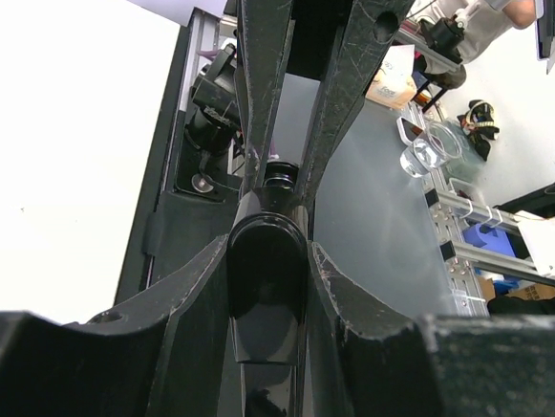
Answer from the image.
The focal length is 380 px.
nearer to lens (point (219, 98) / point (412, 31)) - Point (219, 98)
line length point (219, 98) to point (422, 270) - 451 mm
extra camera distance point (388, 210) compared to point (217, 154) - 156 mm
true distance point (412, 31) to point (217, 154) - 1072 mm
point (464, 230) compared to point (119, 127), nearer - Point (119, 127)
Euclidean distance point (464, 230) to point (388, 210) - 212 mm
